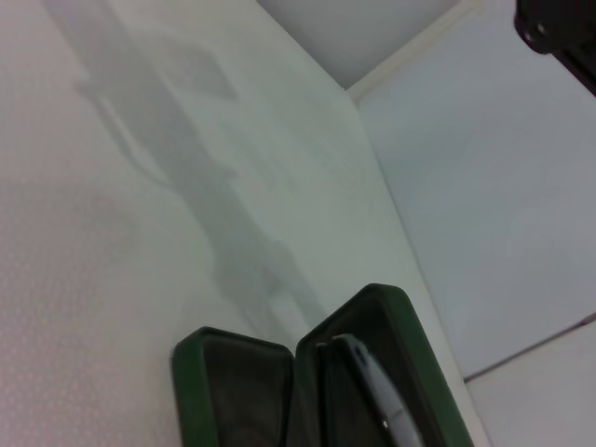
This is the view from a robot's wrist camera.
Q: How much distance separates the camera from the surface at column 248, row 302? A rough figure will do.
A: Roughly 27 cm from the viewpoint.
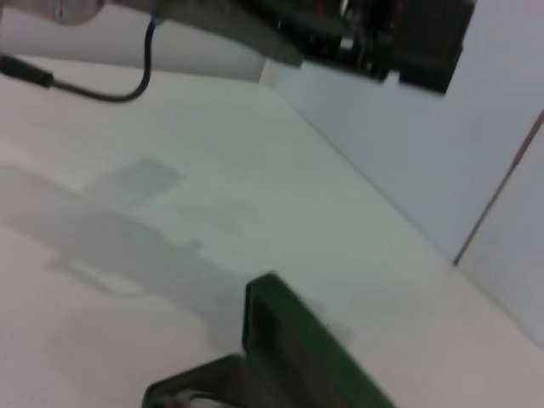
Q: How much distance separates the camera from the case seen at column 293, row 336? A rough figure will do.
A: Roughly 24 cm from the viewpoint.
